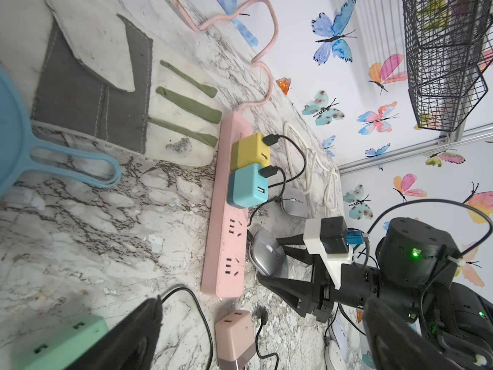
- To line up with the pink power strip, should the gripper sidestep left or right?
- left
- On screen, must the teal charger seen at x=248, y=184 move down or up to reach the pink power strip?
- down
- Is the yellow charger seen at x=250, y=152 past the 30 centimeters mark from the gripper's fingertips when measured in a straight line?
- no
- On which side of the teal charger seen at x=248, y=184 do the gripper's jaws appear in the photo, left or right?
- right
